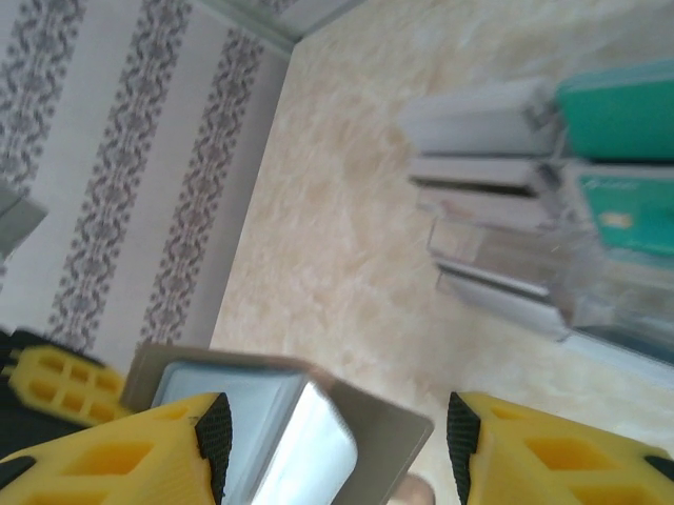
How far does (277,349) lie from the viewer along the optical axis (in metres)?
0.525

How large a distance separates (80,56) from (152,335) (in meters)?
0.447

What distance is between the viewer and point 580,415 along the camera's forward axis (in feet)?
0.767

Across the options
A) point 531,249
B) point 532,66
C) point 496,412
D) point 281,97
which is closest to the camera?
point 496,412

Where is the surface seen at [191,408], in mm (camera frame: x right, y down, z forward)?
(-29, 30, 81)

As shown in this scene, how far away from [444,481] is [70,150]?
0.653m

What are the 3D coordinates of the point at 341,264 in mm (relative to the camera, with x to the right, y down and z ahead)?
(5, 8, 456)

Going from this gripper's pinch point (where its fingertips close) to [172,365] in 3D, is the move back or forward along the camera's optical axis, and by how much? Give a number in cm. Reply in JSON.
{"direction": "forward", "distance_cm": 8.4}

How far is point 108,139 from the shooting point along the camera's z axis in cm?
63.7

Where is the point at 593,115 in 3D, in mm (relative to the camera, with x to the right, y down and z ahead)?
(98, -54, 157)

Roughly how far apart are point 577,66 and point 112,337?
2.334ft

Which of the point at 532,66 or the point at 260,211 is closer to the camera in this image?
the point at 532,66

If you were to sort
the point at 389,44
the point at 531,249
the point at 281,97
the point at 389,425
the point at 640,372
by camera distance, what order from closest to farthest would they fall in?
the point at 640,372 → the point at 389,425 → the point at 531,249 → the point at 389,44 → the point at 281,97

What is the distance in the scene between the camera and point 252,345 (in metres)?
0.582

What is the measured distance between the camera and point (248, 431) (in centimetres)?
20.3

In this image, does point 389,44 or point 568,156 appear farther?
point 389,44

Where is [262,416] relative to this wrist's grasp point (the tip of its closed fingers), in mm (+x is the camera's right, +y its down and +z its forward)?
(-37, 44, 111)

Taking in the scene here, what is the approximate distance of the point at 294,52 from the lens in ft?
2.354

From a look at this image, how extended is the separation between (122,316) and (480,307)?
0.597 metres

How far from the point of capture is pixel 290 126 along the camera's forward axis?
0.654 metres

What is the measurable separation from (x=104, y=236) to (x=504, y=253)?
1.976 ft

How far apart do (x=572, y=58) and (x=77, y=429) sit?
0.359m

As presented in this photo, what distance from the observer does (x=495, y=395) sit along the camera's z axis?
278 millimetres

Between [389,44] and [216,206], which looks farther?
[216,206]

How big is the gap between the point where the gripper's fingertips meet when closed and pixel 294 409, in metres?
0.127

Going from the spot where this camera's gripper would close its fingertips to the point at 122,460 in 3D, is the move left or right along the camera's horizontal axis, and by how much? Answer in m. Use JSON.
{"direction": "left", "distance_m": 0.038}

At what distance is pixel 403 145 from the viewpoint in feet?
1.371
